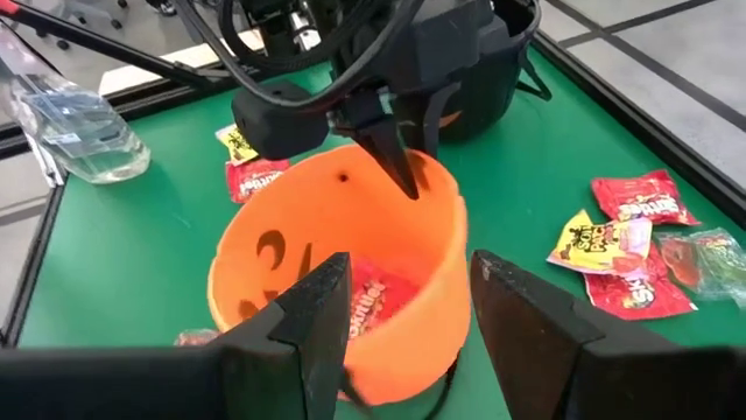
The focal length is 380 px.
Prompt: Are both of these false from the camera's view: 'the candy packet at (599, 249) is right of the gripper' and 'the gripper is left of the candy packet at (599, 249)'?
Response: No

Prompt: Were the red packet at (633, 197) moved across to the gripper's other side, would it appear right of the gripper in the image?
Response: No

